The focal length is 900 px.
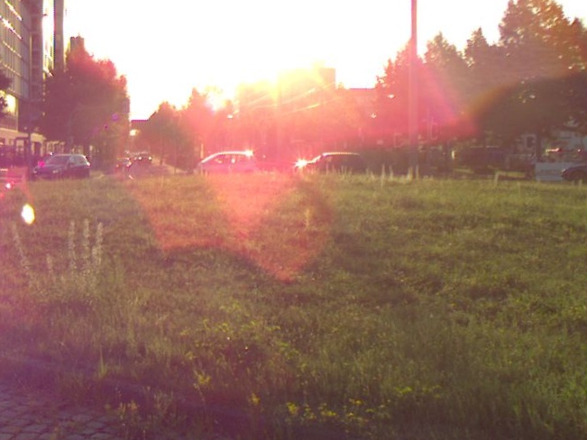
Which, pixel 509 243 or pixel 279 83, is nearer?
pixel 509 243

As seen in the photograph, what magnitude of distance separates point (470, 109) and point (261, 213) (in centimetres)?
7137

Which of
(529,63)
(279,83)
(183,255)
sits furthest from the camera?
(529,63)

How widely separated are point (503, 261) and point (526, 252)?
106 cm

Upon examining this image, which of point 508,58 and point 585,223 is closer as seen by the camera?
point 585,223

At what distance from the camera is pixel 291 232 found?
1193 cm

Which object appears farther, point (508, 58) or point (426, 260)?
point (508, 58)

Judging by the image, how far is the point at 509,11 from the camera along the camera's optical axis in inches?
2975

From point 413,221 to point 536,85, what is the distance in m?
59.6

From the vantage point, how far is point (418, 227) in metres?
13.0

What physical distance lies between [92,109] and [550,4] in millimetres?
36799

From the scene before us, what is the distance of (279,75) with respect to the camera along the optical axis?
5802 cm

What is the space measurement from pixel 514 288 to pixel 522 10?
69747 mm

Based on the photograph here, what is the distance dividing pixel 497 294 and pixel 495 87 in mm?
70007

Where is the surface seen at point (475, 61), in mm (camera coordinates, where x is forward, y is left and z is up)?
(74004, -13492, 11945)

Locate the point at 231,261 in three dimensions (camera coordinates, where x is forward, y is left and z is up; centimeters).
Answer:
(941, 65, -41)

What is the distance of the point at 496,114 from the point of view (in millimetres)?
77519

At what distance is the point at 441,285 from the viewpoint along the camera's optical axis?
8.22m

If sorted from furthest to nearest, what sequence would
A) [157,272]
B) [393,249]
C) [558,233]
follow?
[558,233] → [393,249] → [157,272]

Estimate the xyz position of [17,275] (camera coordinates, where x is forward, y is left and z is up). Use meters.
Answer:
(8.21, 2.56, -0.53)

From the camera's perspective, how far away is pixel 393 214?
14.5m

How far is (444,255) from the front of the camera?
986cm

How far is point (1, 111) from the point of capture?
179ft
